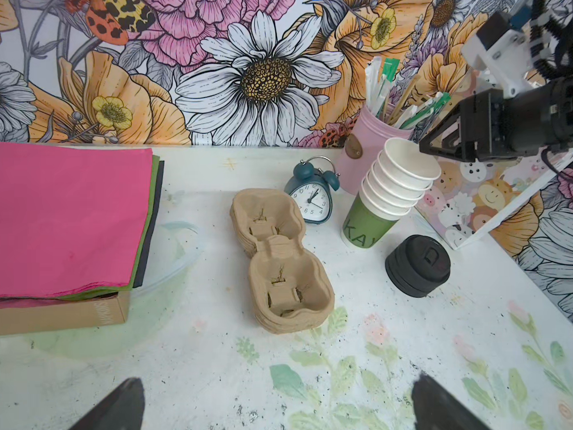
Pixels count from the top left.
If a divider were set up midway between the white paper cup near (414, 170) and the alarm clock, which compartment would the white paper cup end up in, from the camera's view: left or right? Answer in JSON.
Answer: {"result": "right"}
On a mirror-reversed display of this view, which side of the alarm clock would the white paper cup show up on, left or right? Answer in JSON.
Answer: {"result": "left"}
